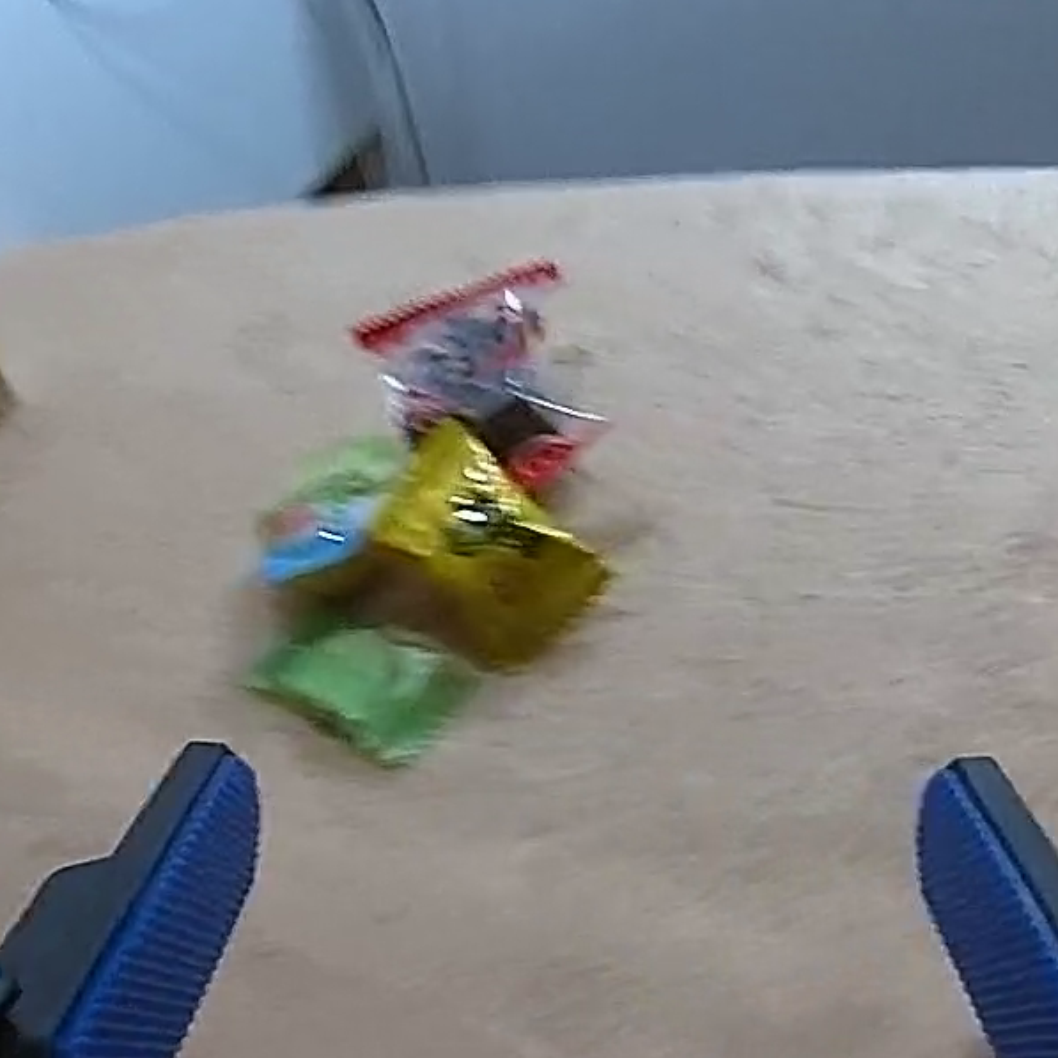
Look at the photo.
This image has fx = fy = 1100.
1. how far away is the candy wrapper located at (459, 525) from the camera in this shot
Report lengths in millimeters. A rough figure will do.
The depth is 210 mm.
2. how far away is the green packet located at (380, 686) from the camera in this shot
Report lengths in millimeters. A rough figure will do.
The depth is 207 mm.
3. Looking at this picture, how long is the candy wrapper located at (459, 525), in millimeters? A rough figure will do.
close to 43 mm
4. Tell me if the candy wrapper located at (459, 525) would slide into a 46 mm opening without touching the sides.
yes
